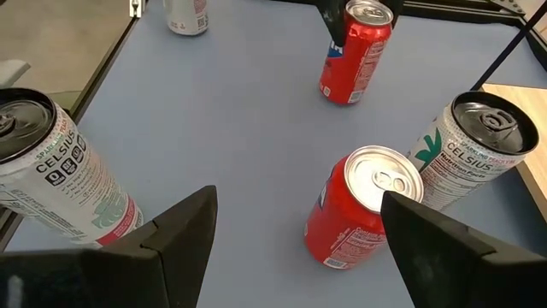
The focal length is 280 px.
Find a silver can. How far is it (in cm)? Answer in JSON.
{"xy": [479, 138], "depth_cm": 17.2}
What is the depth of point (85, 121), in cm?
34.3
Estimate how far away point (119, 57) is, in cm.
41.6
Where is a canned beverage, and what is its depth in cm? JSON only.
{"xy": [344, 234], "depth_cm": 19.9}
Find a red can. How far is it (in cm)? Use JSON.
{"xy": [352, 60], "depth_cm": 32.8}
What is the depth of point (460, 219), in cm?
30.7
